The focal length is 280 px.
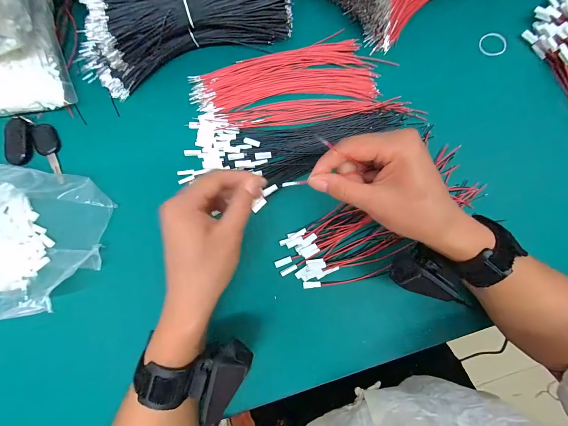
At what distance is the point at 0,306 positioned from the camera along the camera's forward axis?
0.251m

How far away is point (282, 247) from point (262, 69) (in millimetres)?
237

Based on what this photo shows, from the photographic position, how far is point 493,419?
0.680 feet

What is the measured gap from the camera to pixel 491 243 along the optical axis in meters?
0.222

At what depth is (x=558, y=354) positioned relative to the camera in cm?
25.6

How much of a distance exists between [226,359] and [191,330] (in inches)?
1.61

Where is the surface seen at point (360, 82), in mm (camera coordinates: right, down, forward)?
(98, -168, 361)

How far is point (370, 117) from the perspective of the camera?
1.151 feet

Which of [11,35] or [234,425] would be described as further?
[234,425]

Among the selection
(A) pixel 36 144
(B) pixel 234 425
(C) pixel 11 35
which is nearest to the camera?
(C) pixel 11 35

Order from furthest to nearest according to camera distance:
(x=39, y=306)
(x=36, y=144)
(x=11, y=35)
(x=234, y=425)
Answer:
1. (x=234, y=425)
2. (x=36, y=144)
3. (x=11, y=35)
4. (x=39, y=306)

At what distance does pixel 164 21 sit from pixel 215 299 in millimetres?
319

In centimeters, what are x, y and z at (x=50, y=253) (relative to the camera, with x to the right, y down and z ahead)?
(-26.4, 4.6, 31.8)

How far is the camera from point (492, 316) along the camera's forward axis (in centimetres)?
28.2

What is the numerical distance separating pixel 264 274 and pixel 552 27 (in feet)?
1.542

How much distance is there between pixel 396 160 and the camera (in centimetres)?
20.5

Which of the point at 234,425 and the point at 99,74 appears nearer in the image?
the point at 99,74

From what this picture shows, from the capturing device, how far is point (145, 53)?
34.2 centimetres

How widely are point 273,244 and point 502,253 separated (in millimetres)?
210

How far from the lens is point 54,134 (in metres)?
0.356

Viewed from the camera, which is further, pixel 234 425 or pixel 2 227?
pixel 234 425

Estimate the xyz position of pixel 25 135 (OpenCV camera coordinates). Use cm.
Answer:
(-32.1, -9.6, 34.8)

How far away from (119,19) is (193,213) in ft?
0.848
